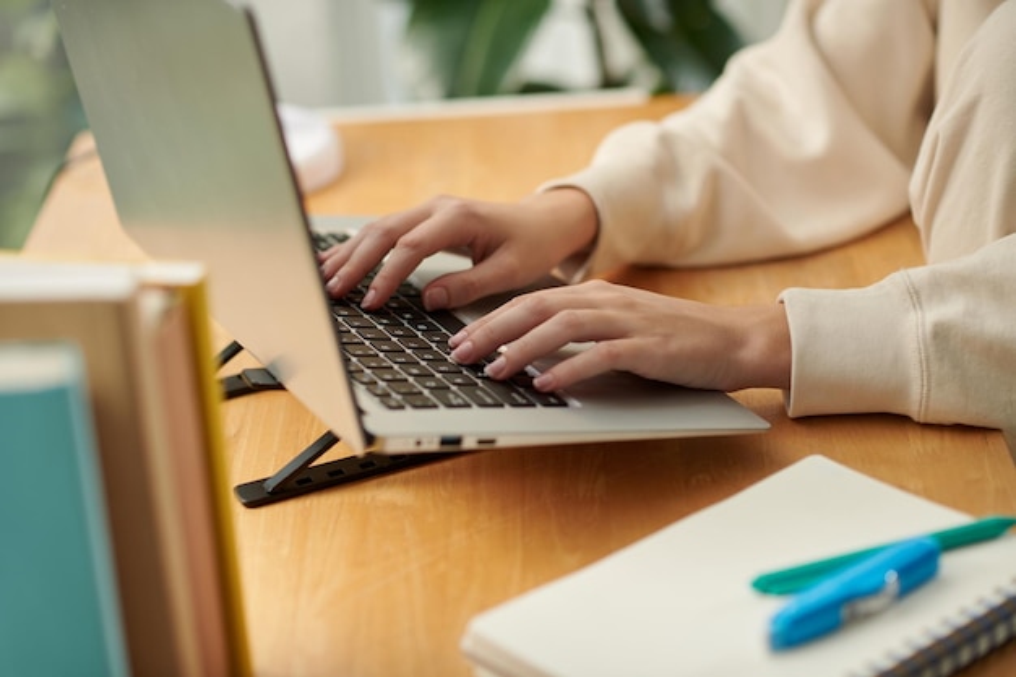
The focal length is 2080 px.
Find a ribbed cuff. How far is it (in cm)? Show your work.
Location: (856, 349)
Edge pixels: (792, 346), (922, 356)
Size in pixels = √((922 − 792)² + (356 − 346)²) = 130 px
True size ≈ 7.5 cm
Depth = focal length × true size ÷ size in pixels = 2080 × 7.5 ÷ 130 = 120.0 cm
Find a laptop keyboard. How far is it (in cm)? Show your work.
Location: (417, 354)
Edge pixels: (314, 237), (563, 403)
Size in pixels = √((563 − 314)² + (403 − 237)²) = 299 px
True size ≈ 16.9 cm
Depth = focal length × true size ÷ size in pixels = 2080 × 16.9 ÷ 299 = 117.6 cm
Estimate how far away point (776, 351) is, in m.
1.206
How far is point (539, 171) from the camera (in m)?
1.652
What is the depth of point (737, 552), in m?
1.030
